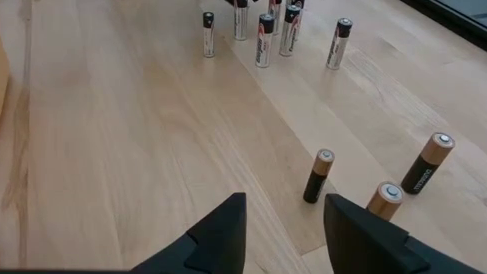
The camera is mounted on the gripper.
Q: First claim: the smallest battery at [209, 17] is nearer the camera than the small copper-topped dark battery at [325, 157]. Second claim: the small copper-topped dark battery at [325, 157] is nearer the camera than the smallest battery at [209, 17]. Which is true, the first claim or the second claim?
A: The second claim.
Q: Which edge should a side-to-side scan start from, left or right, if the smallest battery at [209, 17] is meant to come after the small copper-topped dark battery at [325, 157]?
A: Right.
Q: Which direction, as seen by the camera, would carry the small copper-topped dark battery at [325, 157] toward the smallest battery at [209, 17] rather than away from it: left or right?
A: Left.
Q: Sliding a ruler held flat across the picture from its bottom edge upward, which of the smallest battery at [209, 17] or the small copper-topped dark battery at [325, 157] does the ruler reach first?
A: The small copper-topped dark battery.
